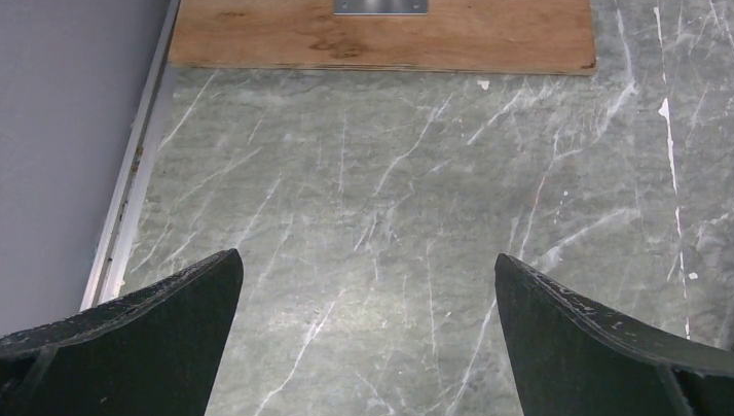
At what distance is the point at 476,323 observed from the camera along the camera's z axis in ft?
1.241

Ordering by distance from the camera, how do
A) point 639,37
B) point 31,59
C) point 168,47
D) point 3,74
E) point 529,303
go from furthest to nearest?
1. point 168,47
2. point 639,37
3. point 31,59
4. point 3,74
5. point 529,303

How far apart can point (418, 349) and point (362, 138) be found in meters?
0.205

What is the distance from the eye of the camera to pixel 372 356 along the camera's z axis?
378mm

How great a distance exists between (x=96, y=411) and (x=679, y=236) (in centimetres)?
44.9

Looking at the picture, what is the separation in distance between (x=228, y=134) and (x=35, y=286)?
0.217 meters

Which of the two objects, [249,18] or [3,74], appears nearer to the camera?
[3,74]

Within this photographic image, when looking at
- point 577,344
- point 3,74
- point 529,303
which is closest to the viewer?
point 577,344

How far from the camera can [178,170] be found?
1.469 ft

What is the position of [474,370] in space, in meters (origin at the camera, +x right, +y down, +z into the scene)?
(0.090, 0.136, 0.367)

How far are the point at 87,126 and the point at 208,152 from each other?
0.378ft

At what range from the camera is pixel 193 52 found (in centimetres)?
47.4

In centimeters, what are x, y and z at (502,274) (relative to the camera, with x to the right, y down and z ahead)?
(4.4, 2.1, 14.2)

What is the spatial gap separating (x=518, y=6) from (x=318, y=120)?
0.242 meters

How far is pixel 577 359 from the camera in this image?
0.085 metres

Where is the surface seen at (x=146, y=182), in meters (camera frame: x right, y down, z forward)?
(-0.219, -0.025, 0.449)

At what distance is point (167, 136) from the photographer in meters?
0.461

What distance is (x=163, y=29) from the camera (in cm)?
52.0

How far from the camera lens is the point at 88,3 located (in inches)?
16.69

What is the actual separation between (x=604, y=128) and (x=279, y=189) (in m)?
0.322

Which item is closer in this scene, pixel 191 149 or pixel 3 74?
pixel 3 74

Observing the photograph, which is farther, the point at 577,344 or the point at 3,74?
the point at 3,74

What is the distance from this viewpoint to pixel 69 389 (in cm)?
7.0
